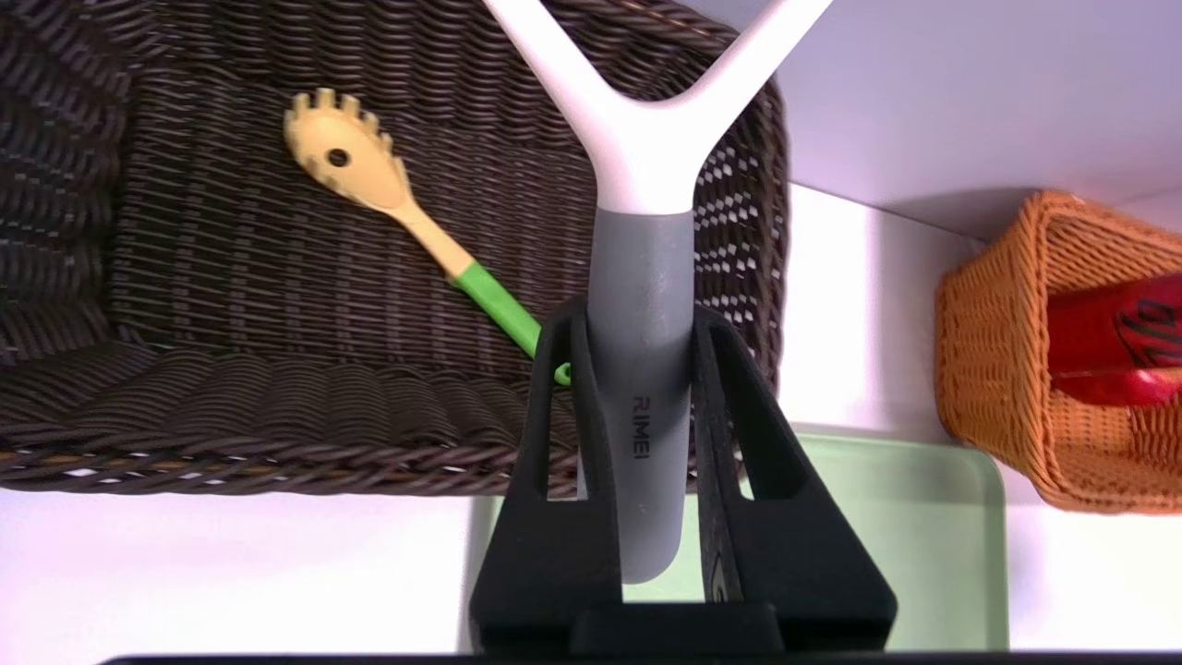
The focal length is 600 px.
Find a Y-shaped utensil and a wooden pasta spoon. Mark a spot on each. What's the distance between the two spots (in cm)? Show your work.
Y-shaped utensil: pixel (640, 276), depth ≈ 13.8 cm
Wooden pasta spoon: pixel (369, 190), depth ≈ 27.4 cm
Offset across the image ≈ 12.5 cm
Depth offset = 27.4 - 13.8 = 13.6 cm
Total distance = √(offset across the image² + depth offset²) = √(12.5² + 13.6²) = 18.5 cm
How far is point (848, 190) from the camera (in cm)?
42.2
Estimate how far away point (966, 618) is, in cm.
42.5
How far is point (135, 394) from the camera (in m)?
0.193
